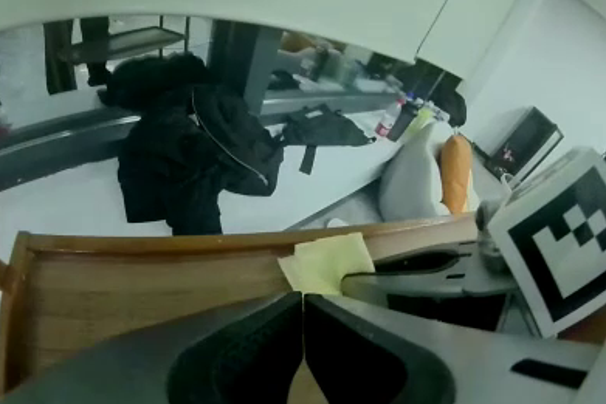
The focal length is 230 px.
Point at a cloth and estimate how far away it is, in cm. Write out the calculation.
Pixel: (324, 259)
Edges: (285, 279), (369, 256)
Size in pixels = sqrt((369 - 285)^2 + (279 - 256)^2) = 87 px
Physical size ≈ 7.1 cm
Distance from the camera = focal length * physical size / size in pixels = 230 * 7.1 / 87 = 18.8 cm
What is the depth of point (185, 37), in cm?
112.0
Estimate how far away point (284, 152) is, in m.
0.754
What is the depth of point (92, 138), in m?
0.463
